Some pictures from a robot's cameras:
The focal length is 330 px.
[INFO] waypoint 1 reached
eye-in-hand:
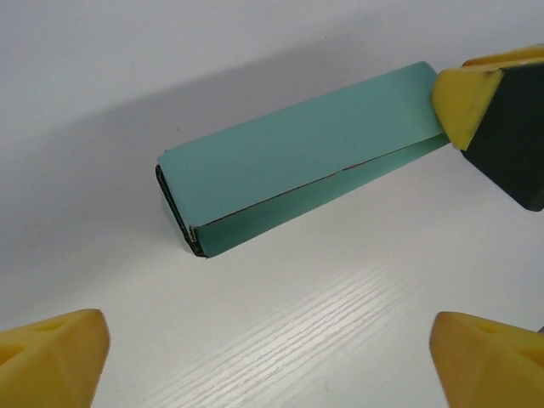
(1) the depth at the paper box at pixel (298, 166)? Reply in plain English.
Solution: It's about 14.4 centimeters away.
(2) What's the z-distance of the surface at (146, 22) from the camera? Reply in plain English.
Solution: Its depth is about 23.6 centimeters.
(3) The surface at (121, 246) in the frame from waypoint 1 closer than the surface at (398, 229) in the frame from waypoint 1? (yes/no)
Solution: Yes.
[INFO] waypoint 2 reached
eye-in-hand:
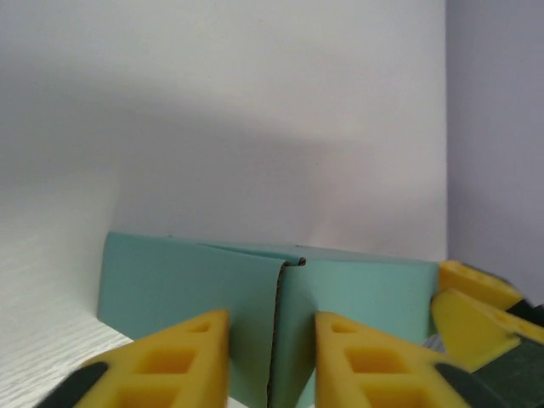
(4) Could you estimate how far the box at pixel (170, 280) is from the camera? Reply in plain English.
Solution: It's roughly 11.3 centimeters from the lens.
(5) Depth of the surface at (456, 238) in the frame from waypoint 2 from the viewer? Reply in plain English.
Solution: Depth: 66.3 centimeters.
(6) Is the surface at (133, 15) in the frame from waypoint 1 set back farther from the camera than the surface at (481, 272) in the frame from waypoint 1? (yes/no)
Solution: No.
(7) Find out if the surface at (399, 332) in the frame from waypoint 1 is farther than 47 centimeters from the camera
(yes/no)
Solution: No.
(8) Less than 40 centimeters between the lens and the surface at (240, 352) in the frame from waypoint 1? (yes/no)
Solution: Yes.
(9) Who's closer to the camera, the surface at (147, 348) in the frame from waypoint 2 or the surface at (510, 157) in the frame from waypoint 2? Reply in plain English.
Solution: The surface at (147, 348) in the frame from waypoint 2, I think.
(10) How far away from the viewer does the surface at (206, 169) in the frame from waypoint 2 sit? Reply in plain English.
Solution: The surface at (206, 169) in the frame from waypoint 2 sits about 19.7 centimeters away.
